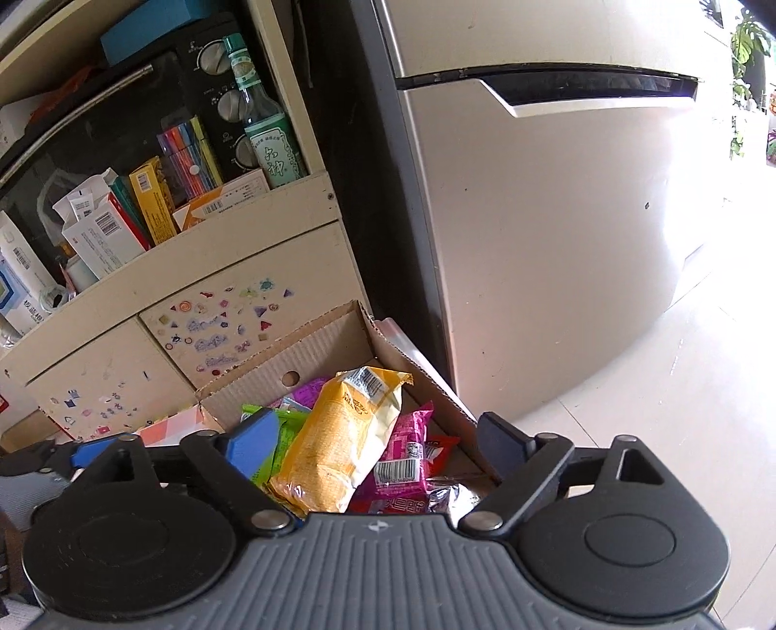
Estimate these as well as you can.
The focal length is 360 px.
(1) Give me the width of the yellow packet seen at (340,443), please. In cm, please.
Solution: 5.4 cm
(2) Okay, the yellow packet seen at (340,443) versus the cardboard box seen at (149,184): which one's closer to the camera?
Solution: the yellow packet
